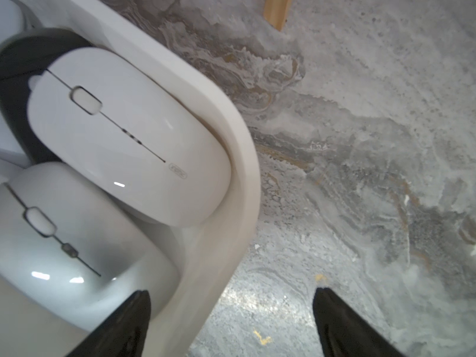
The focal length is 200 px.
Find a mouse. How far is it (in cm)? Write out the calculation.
Pixel: (105, 118)
Opposite edges: (95, 184), (166, 92)
Size in pixels = √((166 − 95)² + (184 − 92)²) = 116 px
True size ≈ 5.6 cm
Depth = focal length × true size ÷ size in pixels = 200 × 5.6 ÷ 116 = 9.7 cm
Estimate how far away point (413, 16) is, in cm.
13.4
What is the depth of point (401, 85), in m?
0.137
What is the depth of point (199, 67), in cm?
13.9
